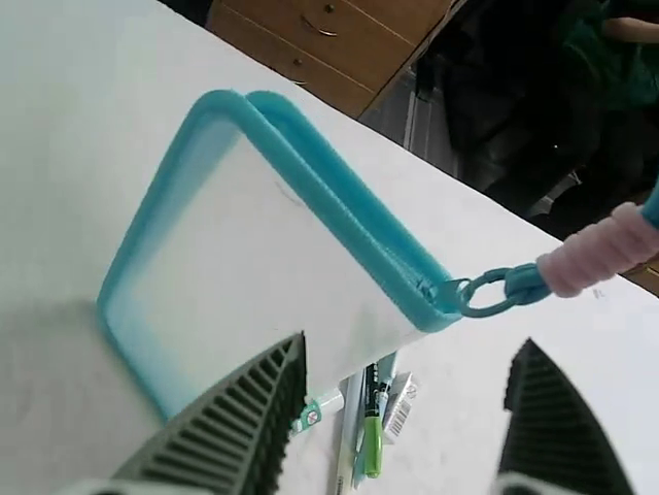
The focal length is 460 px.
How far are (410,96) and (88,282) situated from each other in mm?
2047

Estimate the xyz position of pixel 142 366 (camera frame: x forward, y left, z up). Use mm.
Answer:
(299, 120, -76)

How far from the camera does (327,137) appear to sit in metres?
0.527

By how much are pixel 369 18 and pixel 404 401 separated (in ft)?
3.845

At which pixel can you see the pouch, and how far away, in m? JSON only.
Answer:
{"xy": [258, 249], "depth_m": 0.207}

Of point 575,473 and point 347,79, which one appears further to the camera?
point 347,79

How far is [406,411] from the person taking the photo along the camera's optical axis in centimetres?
39.6

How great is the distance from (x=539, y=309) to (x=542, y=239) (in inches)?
5.01

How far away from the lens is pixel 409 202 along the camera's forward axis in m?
0.546

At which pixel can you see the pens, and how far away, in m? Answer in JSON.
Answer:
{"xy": [370, 437], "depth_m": 0.352}

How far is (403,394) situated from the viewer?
1.302 feet

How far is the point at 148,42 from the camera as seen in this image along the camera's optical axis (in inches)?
17.92

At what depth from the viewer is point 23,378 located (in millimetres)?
276

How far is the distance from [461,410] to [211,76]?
16.20 inches

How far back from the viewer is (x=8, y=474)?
254 millimetres

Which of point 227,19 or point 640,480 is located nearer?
point 640,480

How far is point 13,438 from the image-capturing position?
26.2 centimetres

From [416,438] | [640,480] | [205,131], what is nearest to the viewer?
[205,131]

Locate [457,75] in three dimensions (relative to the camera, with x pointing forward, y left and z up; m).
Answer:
(2.198, -0.604, 0.811)
